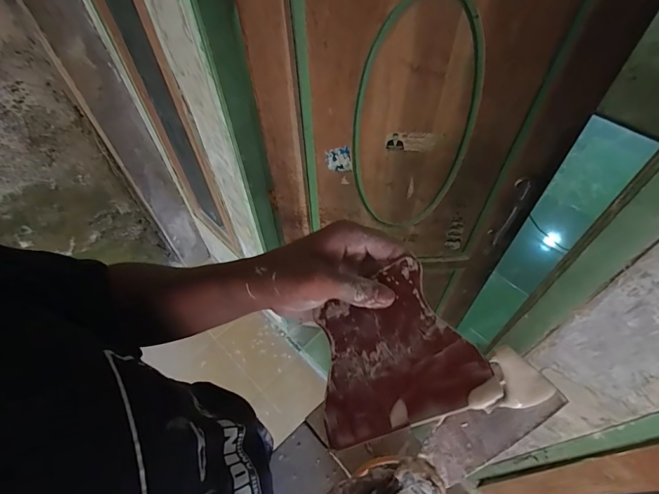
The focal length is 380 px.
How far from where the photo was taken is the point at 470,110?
88.5 cm

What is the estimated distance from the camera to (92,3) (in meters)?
1.011

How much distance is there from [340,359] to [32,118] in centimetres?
141.5

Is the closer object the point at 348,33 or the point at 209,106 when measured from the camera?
the point at 348,33

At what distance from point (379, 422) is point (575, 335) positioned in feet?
1.335

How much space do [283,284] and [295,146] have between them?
826mm

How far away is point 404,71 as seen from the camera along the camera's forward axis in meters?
0.815

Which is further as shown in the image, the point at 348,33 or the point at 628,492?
the point at 348,33

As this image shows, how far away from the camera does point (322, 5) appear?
2.451 ft

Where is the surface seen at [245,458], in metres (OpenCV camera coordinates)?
(-0.082, 0.206, 0.371)

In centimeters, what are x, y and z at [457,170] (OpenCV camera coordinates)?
(34.6, -20.7, 103.5)

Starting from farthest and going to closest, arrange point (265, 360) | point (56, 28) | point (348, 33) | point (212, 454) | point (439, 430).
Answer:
point (265, 360)
point (56, 28)
point (348, 33)
point (212, 454)
point (439, 430)

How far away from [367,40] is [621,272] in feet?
2.141

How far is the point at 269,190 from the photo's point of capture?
1.144 meters

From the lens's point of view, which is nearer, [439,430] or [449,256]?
[439,430]

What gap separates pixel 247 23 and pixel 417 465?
0.831 m

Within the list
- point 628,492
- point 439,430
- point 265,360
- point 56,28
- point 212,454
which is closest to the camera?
point 439,430

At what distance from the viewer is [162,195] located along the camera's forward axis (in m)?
1.669

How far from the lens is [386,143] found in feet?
3.215

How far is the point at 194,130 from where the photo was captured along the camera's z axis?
111.6 centimetres

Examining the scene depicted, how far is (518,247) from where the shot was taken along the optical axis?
6.676 feet

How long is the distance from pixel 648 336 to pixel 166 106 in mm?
1294

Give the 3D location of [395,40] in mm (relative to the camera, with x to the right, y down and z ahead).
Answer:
(132, -416, 770)
